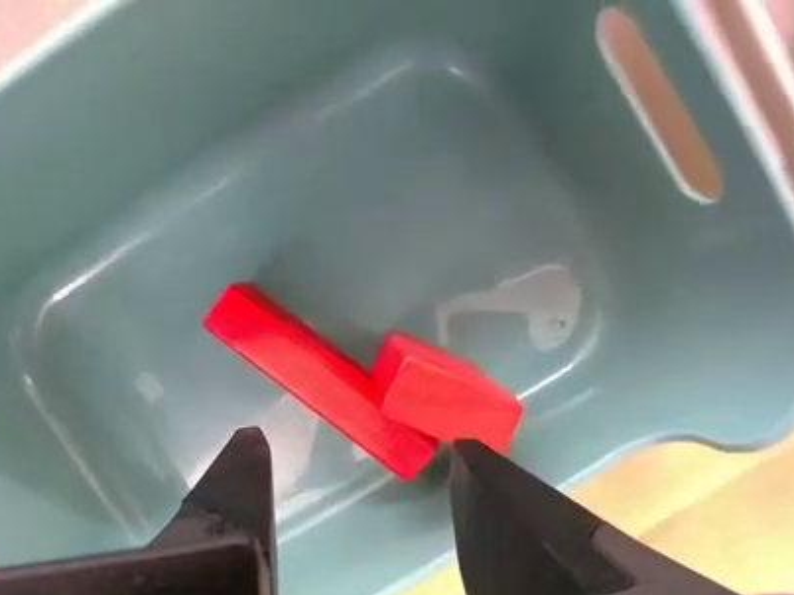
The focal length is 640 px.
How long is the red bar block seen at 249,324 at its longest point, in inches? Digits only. 2.9
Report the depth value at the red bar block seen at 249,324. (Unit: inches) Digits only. 7.0
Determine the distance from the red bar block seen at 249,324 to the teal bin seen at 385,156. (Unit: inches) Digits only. 2.6
